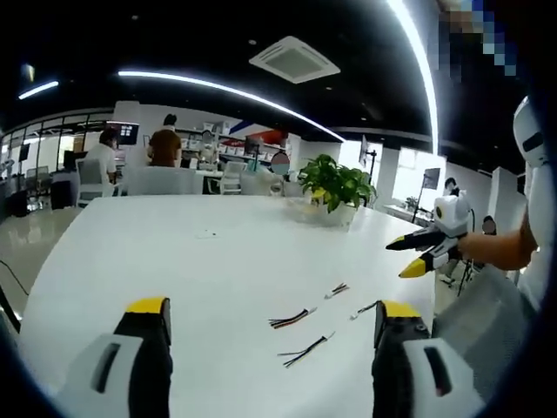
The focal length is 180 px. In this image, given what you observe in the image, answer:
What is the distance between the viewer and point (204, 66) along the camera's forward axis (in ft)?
8.000

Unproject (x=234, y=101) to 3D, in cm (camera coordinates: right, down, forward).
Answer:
(-116.5, -323.0, 440.1)

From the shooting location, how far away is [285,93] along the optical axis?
3514mm

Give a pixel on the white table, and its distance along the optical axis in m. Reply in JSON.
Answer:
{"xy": [174, 260], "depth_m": 0.341}

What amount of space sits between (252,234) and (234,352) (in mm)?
414

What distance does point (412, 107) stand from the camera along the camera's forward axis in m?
2.339

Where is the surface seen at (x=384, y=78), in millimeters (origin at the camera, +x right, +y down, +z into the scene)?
(1719, -2165, 1913)

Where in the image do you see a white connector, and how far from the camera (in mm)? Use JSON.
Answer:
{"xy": [364, 309], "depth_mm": 283}

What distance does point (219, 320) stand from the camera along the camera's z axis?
0.224m

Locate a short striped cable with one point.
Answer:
(338,289)

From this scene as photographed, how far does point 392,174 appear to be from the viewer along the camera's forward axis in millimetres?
4408

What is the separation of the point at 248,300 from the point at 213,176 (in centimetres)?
312.5

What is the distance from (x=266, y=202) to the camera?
1118mm

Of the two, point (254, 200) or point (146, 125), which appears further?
point (146, 125)

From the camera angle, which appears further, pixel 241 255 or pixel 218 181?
pixel 218 181

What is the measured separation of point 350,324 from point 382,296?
0.137 m

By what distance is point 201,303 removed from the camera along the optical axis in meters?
0.249

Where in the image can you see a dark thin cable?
(306, 350)

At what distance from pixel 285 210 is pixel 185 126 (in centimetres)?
560.6

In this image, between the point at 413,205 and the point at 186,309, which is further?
the point at 413,205

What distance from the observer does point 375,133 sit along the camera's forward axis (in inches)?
177.79
